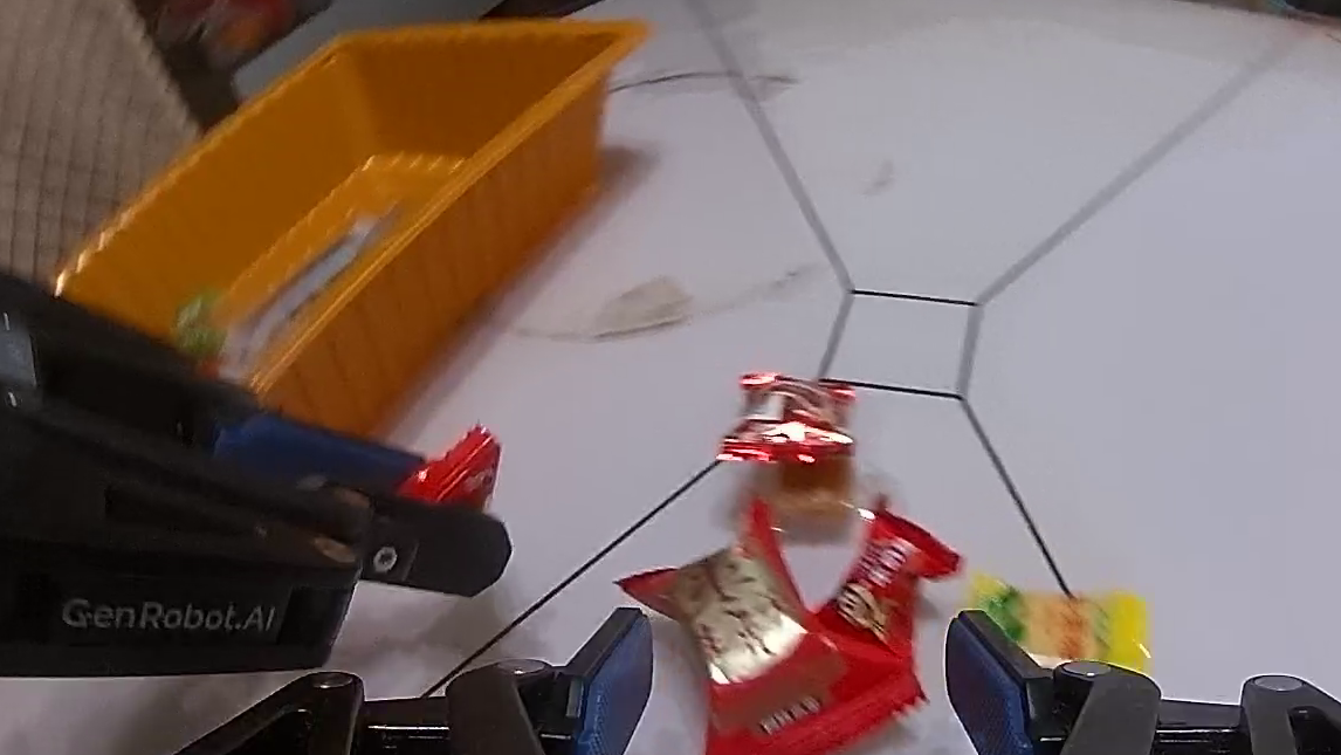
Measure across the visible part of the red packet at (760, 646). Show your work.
Real size ~ 5.2 cm
Endpoints: (706, 556), (826, 754)
Apparent size = sqrt((826 - 706)**2 + (754 - 556)**2) = 232 px
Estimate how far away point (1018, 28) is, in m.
0.46
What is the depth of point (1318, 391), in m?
0.25
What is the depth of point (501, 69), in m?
0.37
